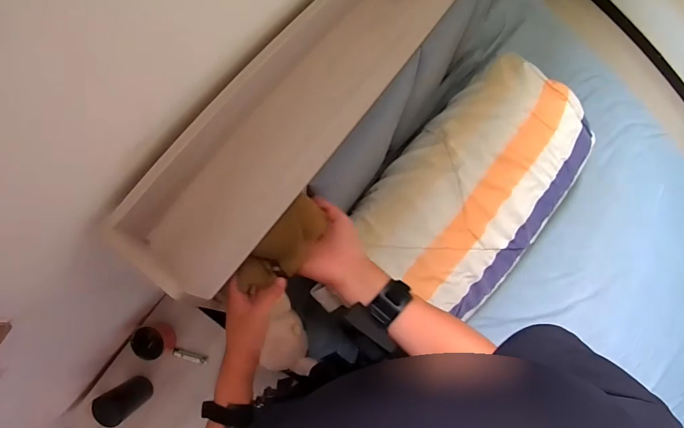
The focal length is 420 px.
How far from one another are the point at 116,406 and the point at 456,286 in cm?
70.6

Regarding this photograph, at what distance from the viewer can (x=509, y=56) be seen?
3.326ft

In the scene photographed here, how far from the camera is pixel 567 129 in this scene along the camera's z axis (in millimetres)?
939

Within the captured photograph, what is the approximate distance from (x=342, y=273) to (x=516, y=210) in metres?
0.576

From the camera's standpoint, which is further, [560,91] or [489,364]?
[560,91]

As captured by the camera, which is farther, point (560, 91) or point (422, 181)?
point (560, 91)

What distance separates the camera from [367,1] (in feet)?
1.838

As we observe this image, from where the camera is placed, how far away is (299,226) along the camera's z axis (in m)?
0.503

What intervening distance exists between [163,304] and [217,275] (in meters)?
0.533

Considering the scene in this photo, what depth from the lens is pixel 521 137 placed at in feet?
2.973

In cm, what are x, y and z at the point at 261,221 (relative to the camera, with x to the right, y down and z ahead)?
(-9.4, 1.0, 49.1)

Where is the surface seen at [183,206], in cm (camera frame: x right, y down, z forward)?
(-18.4, -0.8, 46.5)

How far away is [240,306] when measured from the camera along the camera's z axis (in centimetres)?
47.9

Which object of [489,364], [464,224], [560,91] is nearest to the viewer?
[489,364]

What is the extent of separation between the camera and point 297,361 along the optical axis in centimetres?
84.7

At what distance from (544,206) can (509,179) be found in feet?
0.437

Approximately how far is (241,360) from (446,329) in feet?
0.773

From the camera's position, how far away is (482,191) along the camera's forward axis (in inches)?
34.73

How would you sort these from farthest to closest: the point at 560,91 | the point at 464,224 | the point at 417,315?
the point at 560,91 → the point at 464,224 → the point at 417,315

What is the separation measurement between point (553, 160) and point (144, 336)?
3.353 feet

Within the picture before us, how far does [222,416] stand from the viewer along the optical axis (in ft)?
1.396

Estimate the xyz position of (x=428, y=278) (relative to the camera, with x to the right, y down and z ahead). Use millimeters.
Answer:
(171, 127, 808)
